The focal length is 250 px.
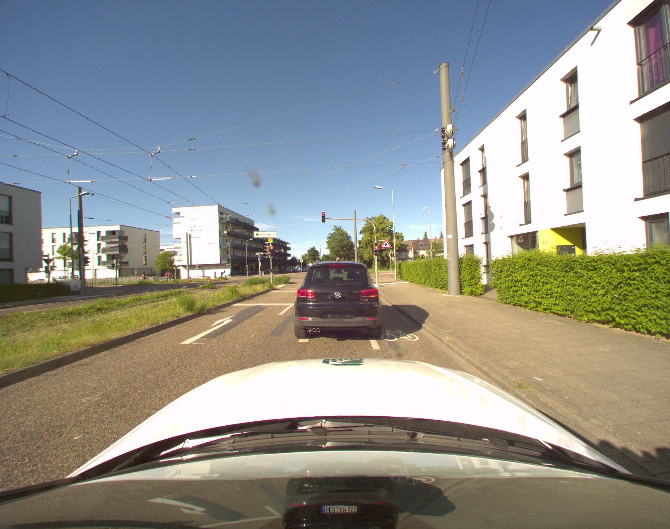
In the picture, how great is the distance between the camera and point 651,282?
167 inches

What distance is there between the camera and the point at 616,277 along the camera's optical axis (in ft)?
15.6

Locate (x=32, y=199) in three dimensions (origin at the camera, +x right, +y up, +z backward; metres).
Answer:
(-26.40, 5.42, -21.56)

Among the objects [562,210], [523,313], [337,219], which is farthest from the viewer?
[337,219]

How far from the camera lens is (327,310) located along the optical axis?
16.1 ft

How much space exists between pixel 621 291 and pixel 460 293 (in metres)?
6.18

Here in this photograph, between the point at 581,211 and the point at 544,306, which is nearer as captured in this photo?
the point at 544,306

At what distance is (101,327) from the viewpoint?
21.5 ft

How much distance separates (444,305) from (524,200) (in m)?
7.87

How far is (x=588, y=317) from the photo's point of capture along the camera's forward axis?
17.9 ft

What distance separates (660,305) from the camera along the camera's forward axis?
13.6 ft

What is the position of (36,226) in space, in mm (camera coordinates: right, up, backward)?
(-26313, 3135, -21766)

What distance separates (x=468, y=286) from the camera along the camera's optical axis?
1049 centimetres

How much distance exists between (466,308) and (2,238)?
107 ft

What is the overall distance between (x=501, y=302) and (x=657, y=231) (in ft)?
14.6

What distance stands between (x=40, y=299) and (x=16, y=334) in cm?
1797

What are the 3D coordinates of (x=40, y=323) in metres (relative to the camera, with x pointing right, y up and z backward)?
(-9.63, -1.92, -8.06)

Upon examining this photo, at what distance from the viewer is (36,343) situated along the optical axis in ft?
17.3

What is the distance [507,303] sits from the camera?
791cm

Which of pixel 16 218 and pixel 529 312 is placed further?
pixel 16 218

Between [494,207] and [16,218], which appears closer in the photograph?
[494,207]

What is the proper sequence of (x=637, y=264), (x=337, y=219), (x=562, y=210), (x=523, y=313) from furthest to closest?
(x=337, y=219)
(x=562, y=210)
(x=523, y=313)
(x=637, y=264)

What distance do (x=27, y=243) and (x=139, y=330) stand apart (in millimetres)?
26853
